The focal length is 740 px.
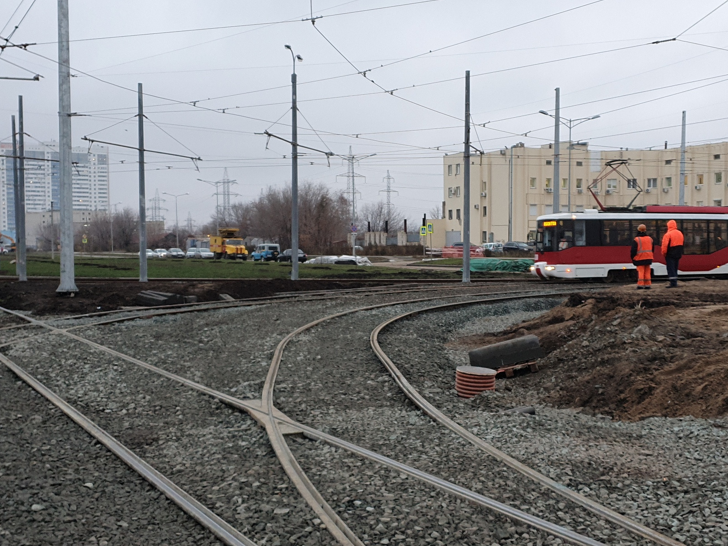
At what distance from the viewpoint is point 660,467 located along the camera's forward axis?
19.2 feet

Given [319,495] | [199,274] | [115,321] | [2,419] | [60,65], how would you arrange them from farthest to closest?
1. [199,274]
2. [60,65]
3. [115,321]
4. [2,419]
5. [319,495]

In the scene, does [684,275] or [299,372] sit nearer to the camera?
[299,372]

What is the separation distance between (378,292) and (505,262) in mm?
17992

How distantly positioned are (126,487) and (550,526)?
3276mm

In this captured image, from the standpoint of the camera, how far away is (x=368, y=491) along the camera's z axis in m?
5.50

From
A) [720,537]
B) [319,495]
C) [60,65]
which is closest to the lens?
[720,537]

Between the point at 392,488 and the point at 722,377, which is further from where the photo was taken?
the point at 722,377

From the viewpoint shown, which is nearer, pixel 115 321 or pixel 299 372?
pixel 299 372

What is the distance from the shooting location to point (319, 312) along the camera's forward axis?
17.1 m

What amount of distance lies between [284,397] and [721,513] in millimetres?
5277

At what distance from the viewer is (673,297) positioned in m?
15.7

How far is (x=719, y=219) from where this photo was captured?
2724cm

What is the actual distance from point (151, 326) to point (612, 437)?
37.2 feet

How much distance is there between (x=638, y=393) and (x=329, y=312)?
9.30m

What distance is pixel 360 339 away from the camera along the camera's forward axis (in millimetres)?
12886

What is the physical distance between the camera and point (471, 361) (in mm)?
10577

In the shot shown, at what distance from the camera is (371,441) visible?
6.91 meters

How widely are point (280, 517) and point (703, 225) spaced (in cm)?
2581

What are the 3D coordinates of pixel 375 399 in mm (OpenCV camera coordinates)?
(143, 1521, 8859)

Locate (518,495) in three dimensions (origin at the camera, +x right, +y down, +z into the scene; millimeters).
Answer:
(1126, 1618, 5275)

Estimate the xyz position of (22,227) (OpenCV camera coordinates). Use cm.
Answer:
(-1493, -199, 3319)

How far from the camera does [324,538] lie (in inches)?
185
